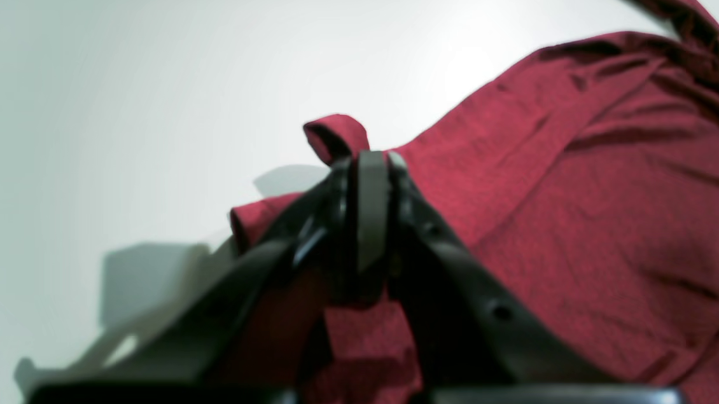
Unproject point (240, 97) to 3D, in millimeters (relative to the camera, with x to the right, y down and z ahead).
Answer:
(-70, -62, 206)

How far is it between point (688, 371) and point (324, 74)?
0.274 metres

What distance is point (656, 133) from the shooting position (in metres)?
0.247

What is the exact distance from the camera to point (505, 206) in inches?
7.65

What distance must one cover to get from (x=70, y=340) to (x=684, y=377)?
0.987 feet

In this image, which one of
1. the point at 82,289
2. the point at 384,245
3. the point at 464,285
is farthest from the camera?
the point at 82,289

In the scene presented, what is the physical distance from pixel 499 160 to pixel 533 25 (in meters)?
0.158

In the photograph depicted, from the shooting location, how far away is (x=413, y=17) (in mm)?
263

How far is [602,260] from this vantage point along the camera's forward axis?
20.0 centimetres

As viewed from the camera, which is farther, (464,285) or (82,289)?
(82,289)

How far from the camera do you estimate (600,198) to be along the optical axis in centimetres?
21.8

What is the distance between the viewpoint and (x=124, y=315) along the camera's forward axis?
15.1 centimetres

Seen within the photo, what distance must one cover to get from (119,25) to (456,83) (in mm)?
218

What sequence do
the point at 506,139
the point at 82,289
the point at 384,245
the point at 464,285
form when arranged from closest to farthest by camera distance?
1. the point at 464,285
2. the point at 384,245
3. the point at 82,289
4. the point at 506,139

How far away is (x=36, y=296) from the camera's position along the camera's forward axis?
0.485 feet

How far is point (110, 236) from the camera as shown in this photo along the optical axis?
16.3cm

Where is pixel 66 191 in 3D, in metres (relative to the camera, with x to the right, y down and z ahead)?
(-0.141, -0.005, 0.167)

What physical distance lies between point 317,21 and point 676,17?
0.353 m

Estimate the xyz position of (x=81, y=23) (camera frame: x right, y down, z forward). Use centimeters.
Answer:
(-16.7, -10.8, 20.9)

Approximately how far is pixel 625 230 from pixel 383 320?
0.550 feet

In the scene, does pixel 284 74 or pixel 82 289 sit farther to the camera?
pixel 284 74

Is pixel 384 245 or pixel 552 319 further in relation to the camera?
pixel 552 319

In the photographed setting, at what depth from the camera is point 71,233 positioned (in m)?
0.160
